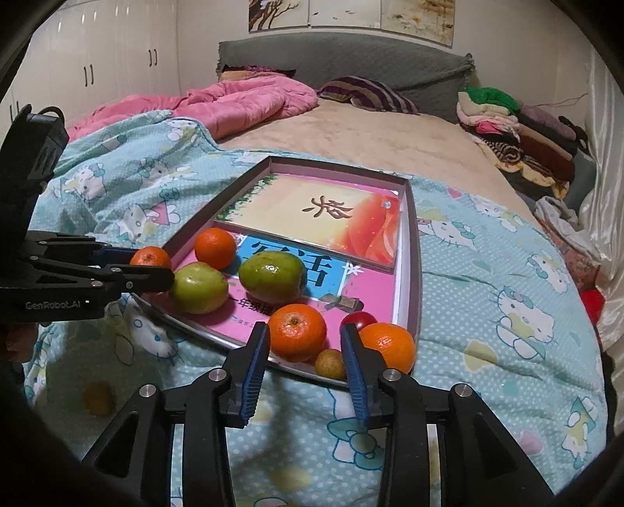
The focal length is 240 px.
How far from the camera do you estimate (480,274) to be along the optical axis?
0.216 meters

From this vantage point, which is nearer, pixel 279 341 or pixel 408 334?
pixel 408 334

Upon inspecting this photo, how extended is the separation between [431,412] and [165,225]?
31.0cm

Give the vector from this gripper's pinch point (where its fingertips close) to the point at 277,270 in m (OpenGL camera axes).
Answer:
(-0.023, 0.034, -0.044)

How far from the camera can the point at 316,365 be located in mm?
143

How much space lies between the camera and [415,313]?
0.160 metres

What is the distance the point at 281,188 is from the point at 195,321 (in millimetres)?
212

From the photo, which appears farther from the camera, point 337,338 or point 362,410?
point 337,338

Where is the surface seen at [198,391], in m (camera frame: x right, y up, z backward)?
(-0.035, -0.041, -0.065)

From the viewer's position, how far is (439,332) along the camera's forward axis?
0.171 meters

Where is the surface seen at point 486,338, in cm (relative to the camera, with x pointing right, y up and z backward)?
(14.8, -5.9, -15.4)

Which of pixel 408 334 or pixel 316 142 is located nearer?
pixel 408 334

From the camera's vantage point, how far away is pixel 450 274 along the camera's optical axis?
8.61 inches

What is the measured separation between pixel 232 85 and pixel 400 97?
98.7cm

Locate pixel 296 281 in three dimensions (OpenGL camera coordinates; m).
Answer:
(-0.008, -0.011, -0.176)

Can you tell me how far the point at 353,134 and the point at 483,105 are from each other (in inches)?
45.95

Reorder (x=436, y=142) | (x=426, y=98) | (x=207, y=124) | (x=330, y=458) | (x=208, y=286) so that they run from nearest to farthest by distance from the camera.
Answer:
1. (x=330, y=458)
2. (x=208, y=286)
3. (x=207, y=124)
4. (x=436, y=142)
5. (x=426, y=98)

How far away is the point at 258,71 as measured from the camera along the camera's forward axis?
1480 mm

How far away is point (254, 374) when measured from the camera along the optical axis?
81 mm

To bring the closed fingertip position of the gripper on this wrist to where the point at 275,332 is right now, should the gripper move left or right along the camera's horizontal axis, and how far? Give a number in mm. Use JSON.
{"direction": "left", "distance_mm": 21}

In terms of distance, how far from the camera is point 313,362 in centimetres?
14.6

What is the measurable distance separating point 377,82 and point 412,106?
260 millimetres

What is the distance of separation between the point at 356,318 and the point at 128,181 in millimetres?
420

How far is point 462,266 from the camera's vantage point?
226 millimetres

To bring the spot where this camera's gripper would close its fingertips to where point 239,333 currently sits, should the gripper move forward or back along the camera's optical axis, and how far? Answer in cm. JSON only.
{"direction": "forward", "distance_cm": 4.5}

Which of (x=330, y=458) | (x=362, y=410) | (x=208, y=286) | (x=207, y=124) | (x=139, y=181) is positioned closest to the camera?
(x=362, y=410)

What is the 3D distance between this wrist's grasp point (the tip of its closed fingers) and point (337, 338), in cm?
5.1
